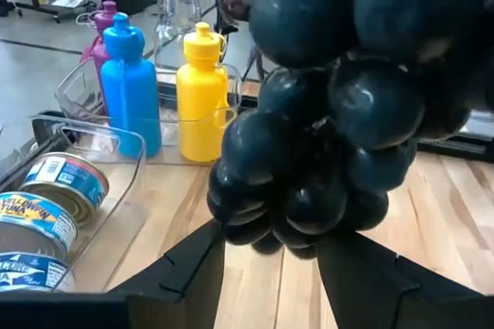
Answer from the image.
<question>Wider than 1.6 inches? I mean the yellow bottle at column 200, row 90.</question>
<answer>Yep.</answer>
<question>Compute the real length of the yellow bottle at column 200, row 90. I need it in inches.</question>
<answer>My estimate is 7.7 inches.</answer>
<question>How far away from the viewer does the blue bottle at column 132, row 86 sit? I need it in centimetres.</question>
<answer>It's about 40.4 centimetres away.</answer>
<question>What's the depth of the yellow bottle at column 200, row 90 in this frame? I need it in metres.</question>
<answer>About 0.407 metres.</answer>
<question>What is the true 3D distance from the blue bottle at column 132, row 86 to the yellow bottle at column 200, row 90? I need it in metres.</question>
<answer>Best guess: 0.090 metres.</answer>
